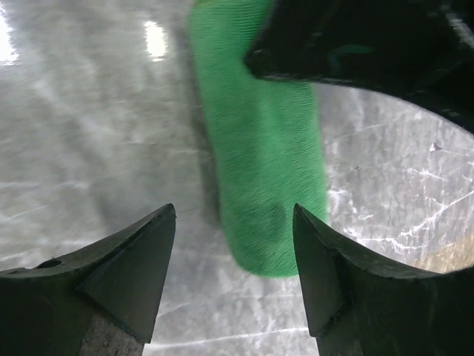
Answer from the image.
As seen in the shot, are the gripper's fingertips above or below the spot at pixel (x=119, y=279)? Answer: The gripper's fingertips appear above the spot at pixel (x=119, y=279) in the shot.
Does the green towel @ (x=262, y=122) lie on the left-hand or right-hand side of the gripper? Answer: Right, no doubt.
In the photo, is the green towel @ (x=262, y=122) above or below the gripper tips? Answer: In the photo, the green towel @ (x=262, y=122) is above the gripper tips.
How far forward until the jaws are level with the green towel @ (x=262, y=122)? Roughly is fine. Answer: 4 cm ahead.
